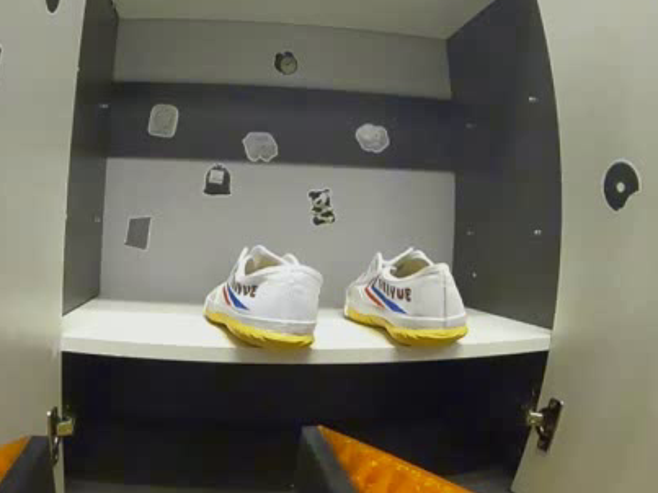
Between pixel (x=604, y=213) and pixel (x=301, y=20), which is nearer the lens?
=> pixel (x=604, y=213)
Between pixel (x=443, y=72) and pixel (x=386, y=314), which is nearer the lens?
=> pixel (x=386, y=314)
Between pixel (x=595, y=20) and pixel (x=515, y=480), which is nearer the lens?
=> pixel (x=595, y=20)
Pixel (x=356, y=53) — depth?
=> 71.5cm
